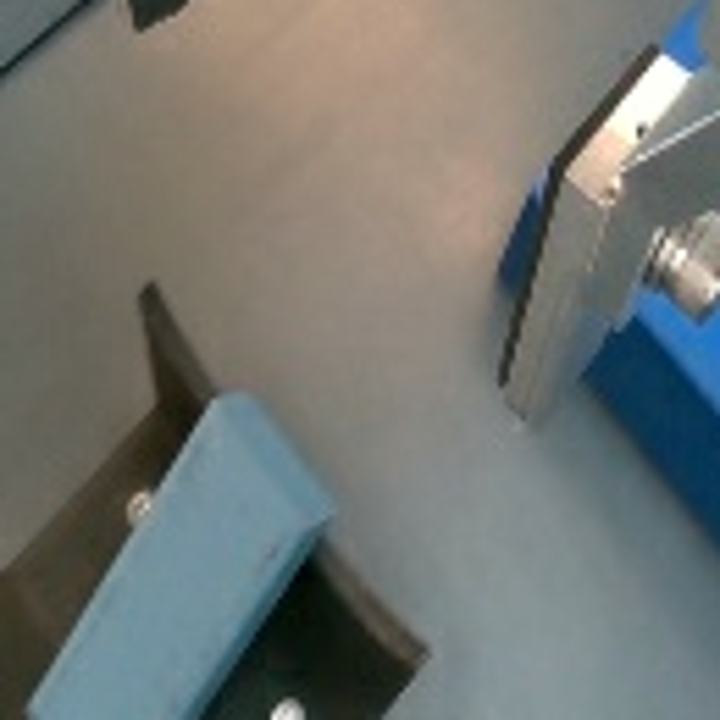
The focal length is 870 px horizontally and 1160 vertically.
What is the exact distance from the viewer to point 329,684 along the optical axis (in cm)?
30.3

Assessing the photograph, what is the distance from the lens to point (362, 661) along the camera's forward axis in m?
0.28

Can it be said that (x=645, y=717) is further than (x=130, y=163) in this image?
No

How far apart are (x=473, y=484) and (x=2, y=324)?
192mm

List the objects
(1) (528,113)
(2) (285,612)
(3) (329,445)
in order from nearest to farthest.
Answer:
(2) (285,612) → (3) (329,445) → (1) (528,113)

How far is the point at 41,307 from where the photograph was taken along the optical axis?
34.1 centimetres

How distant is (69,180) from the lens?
361 mm

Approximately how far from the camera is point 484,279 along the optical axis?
0.37 m

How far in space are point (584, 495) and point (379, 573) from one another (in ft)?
0.28

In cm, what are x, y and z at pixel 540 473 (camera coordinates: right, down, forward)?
(7.0, 3.3, 34.6)

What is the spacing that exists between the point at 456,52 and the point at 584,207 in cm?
31.2

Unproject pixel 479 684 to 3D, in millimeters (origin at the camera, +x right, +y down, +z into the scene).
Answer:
(42, 87, 317)

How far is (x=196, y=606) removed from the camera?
0.815 ft

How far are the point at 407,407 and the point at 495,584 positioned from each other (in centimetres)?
6.1

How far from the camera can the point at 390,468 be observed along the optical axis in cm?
33.9

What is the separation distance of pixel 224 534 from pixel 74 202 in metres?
0.16

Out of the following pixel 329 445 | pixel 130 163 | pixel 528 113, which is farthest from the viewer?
pixel 528 113

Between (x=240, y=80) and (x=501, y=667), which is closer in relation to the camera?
(x=501, y=667)

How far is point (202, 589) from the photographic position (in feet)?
0.81

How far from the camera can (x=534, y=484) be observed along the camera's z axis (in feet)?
1.13

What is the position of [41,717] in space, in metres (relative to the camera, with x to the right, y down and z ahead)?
(-0.100, 0.084, 0.266)

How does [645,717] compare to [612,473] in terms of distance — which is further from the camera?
[612,473]

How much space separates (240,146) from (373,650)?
0.19 metres
